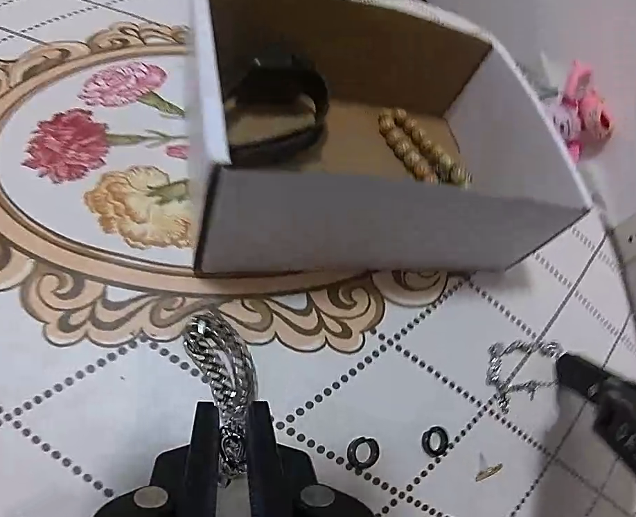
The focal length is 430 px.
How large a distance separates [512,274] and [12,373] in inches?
10.25

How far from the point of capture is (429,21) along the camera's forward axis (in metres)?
0.205

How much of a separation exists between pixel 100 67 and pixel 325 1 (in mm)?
131

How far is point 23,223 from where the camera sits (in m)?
0.153

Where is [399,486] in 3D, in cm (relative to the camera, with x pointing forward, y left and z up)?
(16.0, -3.9, -9.4)

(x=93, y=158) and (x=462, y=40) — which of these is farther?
(x=462, y=40)

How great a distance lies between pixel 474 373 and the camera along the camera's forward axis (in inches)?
7.80

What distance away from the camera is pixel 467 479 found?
172 millimetres

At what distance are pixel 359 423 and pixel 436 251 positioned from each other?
0.084 metres

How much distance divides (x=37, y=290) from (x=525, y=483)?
252mm

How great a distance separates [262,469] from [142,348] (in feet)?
0.298

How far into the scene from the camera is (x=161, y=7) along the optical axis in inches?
9.76

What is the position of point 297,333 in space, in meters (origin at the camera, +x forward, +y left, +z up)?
(0.174, 0.008, -0.031)

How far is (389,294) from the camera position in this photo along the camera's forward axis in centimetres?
19.9

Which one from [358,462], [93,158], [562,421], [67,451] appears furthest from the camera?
[562,421]

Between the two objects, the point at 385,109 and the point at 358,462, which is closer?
the point at 358,462

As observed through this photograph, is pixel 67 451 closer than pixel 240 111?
Yes

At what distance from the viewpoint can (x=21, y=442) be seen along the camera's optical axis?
116 millimetres

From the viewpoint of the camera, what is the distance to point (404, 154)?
0.782ft

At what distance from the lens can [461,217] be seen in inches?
6.44

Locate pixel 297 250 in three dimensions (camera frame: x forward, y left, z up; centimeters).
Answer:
(16.7, 0.8, 0.3)

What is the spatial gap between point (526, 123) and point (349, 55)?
0.105m

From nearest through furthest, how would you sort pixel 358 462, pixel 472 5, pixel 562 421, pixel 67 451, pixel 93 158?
pixel 67 451 < pixel 358 462 < pixel 93 158 < pixel 562 421 < pixel 472 5
